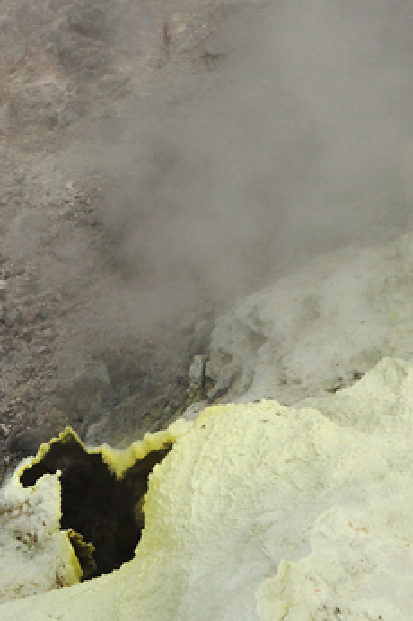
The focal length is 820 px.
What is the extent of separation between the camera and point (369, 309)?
506 cm

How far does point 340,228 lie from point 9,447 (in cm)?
292

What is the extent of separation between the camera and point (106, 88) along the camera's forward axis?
9.09 meters

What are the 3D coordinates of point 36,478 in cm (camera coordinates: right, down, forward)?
(-104, 99, 523)

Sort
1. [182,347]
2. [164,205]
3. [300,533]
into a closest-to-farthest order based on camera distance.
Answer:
[300,533], [182,347], [164,205]

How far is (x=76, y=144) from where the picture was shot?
8.89 m

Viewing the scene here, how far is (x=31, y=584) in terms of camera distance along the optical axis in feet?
13.3

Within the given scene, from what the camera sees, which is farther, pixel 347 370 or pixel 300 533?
pixel 347 370

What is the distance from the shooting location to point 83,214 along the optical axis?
8.10 m

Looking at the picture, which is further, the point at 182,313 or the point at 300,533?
the point at 182,313

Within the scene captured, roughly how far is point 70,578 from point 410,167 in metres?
3.80

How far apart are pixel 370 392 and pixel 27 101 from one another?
6811 millimetres

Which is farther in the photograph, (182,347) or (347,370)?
(182,347)

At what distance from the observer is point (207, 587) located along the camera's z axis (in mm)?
2923

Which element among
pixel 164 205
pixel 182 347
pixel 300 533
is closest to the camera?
pixel 300 533

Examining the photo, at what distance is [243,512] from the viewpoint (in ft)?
10.6

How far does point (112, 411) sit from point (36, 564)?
6.19ft

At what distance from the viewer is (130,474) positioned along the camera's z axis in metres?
4.83

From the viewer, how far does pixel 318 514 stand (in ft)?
9.49

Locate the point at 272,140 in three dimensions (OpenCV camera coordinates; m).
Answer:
(0.61, -1.56, 7.40)

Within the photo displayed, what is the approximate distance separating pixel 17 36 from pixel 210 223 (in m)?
4.27

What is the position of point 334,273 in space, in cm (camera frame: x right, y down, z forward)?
(85, -26, 552)

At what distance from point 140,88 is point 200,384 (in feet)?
14.7
